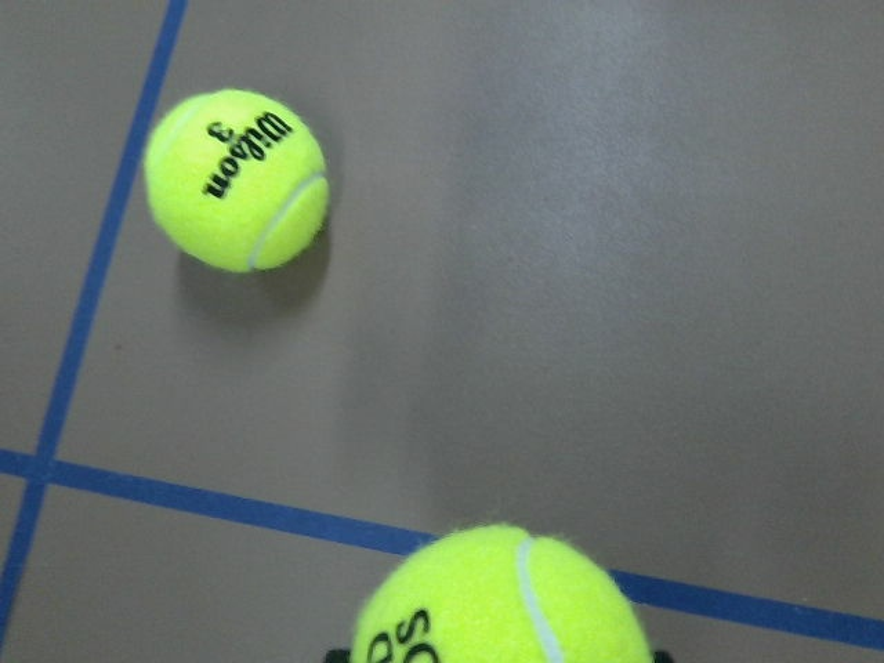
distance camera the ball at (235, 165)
The depth is 227 mm.
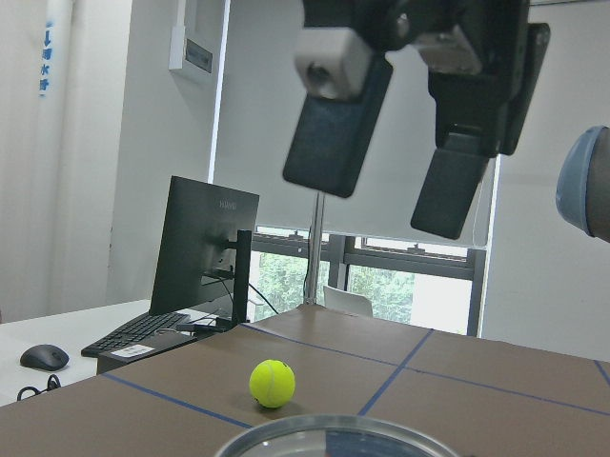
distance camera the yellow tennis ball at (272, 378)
The depth is 638 mm.
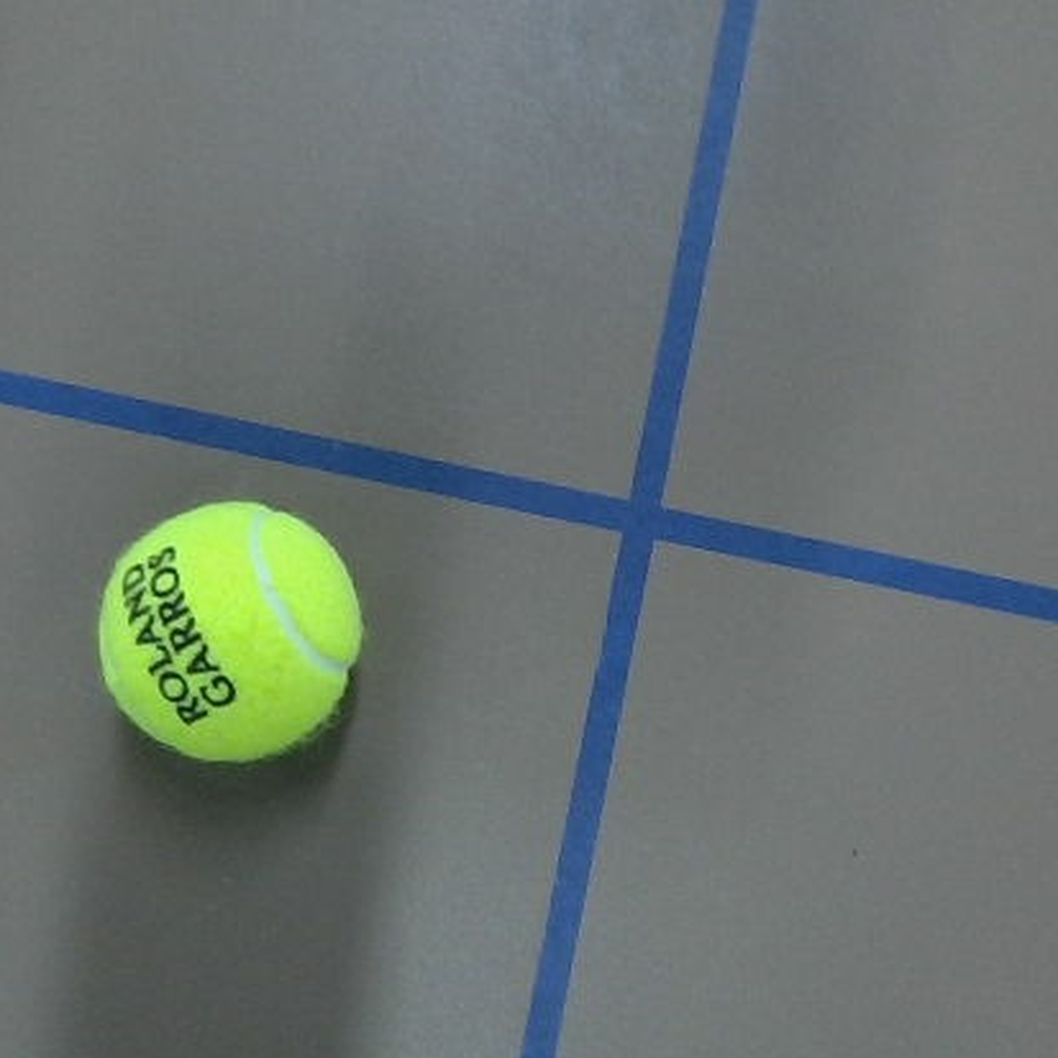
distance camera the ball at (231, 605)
The depth is 296 mm.
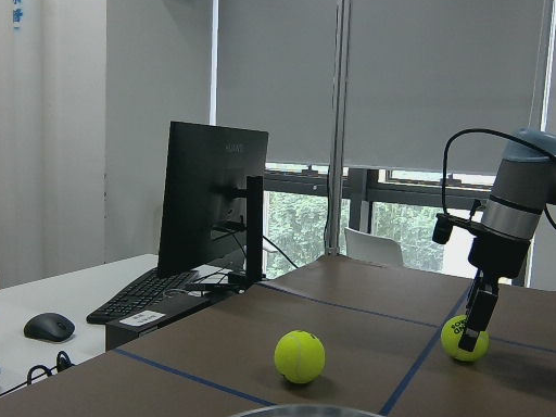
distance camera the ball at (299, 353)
The depth is 651 mm.
